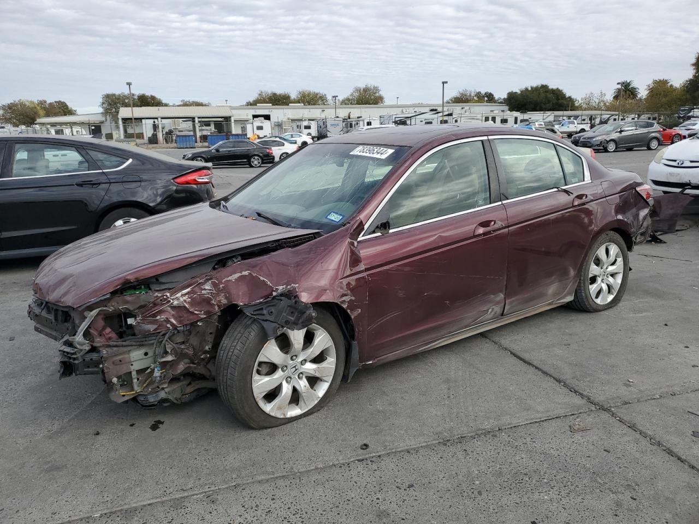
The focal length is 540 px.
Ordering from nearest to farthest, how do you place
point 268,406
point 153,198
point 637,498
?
point 637,498, point 268,406, point 153,198

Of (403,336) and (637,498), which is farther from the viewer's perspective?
(403,336)

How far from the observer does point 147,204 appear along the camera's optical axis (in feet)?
20.9

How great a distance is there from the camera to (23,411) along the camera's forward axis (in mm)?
3371

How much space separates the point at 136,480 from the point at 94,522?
1.00 ft

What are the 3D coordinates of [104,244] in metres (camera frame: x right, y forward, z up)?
(-1.61, 3.52, 0.12)

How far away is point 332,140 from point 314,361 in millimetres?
2020

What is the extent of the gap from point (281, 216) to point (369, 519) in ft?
6.69

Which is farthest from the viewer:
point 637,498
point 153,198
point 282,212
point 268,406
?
point 153,198

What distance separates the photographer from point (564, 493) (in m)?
2.54

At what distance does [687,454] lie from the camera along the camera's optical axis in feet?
9.21

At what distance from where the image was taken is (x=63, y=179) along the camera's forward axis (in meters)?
6.12

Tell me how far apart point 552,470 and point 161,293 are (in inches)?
86.6

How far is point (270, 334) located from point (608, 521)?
70.5 inches

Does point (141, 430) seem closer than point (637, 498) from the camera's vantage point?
No

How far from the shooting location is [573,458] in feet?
9.18

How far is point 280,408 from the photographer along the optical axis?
3.06m

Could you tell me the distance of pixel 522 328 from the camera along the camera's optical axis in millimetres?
4555

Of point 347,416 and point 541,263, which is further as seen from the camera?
point 541,263

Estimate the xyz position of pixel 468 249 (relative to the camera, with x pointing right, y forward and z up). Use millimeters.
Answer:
(799, 3617, 86)

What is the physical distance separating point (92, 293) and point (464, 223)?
7.60 ft

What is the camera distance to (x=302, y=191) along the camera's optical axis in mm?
3934

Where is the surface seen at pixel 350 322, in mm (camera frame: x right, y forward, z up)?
(8, 3211, -364)
